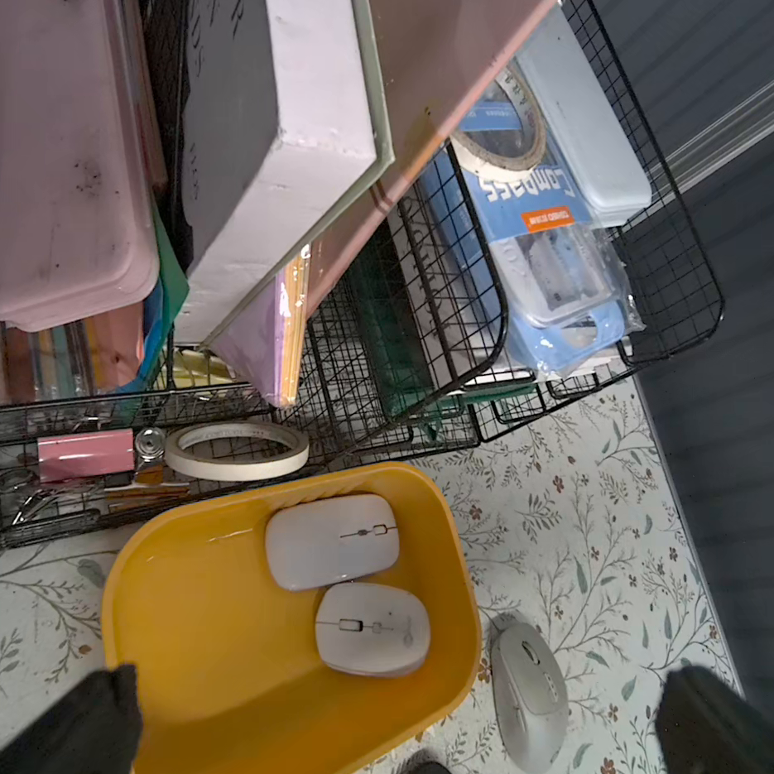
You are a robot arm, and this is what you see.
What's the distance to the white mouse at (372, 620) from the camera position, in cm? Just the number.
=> 39.7
